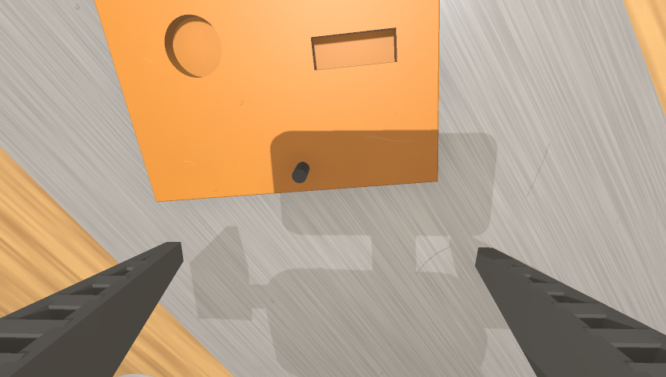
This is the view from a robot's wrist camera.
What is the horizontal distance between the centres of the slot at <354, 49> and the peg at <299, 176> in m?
0.048 meters
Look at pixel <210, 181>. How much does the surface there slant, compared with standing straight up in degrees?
90 degrees
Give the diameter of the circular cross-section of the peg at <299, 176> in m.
0.005 meters
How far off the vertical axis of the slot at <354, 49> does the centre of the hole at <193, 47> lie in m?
0.057 meters
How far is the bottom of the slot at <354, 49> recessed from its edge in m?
0.008 meters
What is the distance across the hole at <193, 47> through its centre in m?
0.021 meters
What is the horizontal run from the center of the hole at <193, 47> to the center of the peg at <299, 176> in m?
0.058 meters
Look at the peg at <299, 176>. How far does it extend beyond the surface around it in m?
0.010 meters
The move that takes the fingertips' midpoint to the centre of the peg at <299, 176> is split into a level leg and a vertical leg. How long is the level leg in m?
0.020 meters
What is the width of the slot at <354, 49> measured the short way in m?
0.011 meters
